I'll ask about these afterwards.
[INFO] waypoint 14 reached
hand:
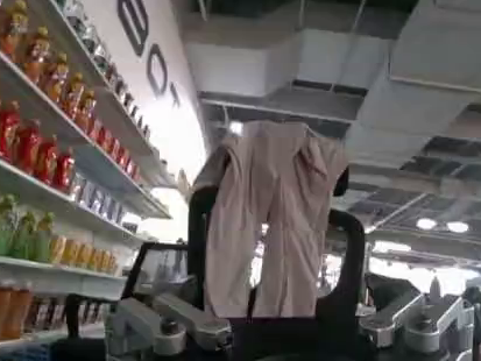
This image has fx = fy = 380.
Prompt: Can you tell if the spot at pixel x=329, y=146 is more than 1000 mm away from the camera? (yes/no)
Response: no

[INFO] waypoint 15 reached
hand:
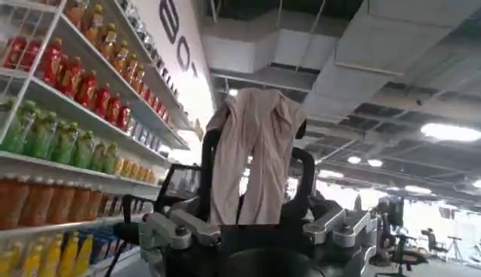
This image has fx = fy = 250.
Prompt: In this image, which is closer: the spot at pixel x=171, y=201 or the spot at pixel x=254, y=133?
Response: the spot at pixel x=254, y=133

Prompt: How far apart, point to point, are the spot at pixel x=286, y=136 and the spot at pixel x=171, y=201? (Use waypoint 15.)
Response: 687 mm

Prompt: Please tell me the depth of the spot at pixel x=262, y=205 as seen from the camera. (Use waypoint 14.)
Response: 611 mm

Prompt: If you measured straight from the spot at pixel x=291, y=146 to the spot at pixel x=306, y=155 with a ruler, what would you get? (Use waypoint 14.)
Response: 30 mm

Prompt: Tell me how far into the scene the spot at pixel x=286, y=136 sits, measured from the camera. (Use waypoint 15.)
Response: 638 mm

